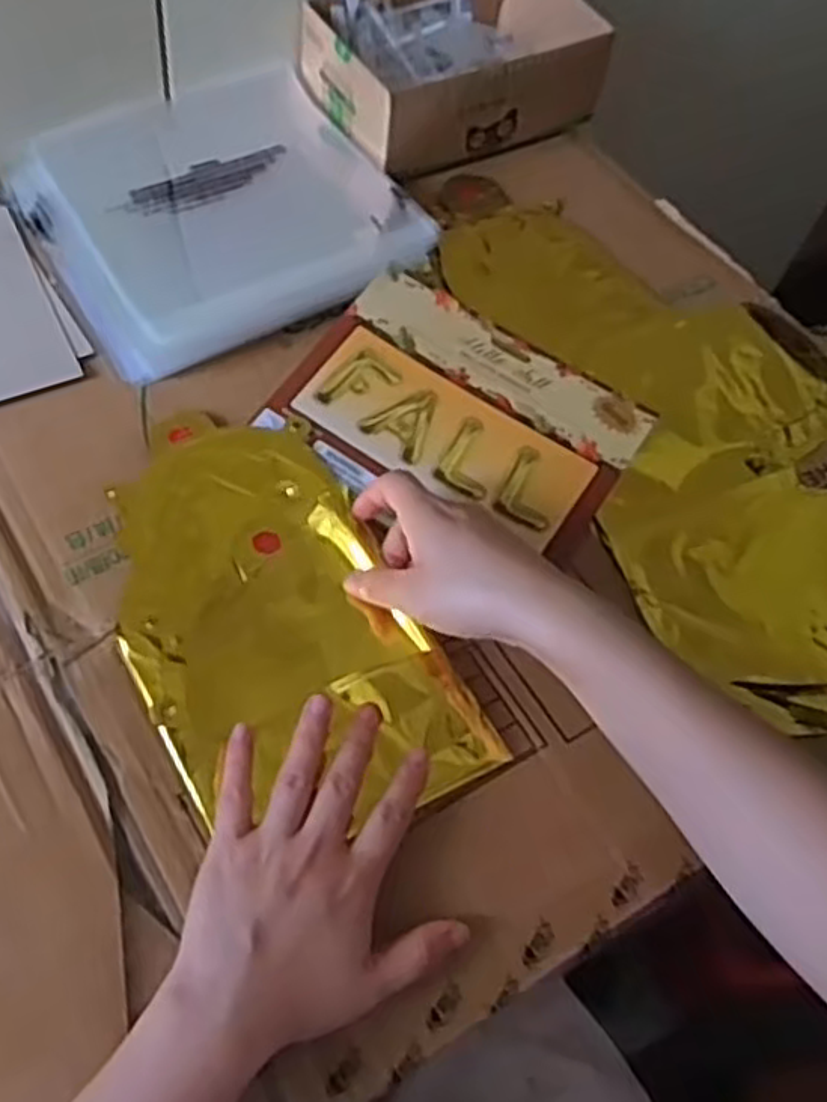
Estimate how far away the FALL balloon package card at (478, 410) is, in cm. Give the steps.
Edges: (323, 341), (598, 504)
Real span ≈ 18.8 cm
Apparent span = sqrt((598 - 323)^2 + (504 - 341)^2) = 320 px
Focal length ≈ 970 px
Depth = focal length * real span / apparent span = 970 * 18.8 / 320 = 57.0 cm
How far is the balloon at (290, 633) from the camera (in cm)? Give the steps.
Edges: (183, 415), (425, 803)
Real span ≈ 24.2 cm
Apparent span = sqrt((425 - 183)^2 + (803 - 415)^2) = 457 px
Depth = focal length * real span / apparent span = 970 * 24.2 / 457 = 51.4 cm
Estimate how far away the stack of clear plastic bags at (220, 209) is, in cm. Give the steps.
Edges: (57, 286), (366, 156)
Real span ≈ 22.2 cm
Apparent span = sqrt((366 - 57)^2 + (286 - 156)^2) = 335 px
Depth = focal length * real span / apparent span = 970 * 22.2 / 335 = 64.3 cm
